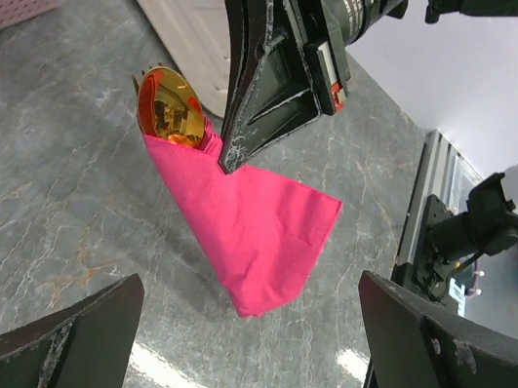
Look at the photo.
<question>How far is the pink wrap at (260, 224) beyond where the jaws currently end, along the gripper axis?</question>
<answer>4.3 inches</answer>
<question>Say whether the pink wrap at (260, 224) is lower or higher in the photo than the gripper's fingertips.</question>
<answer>higher</answer>
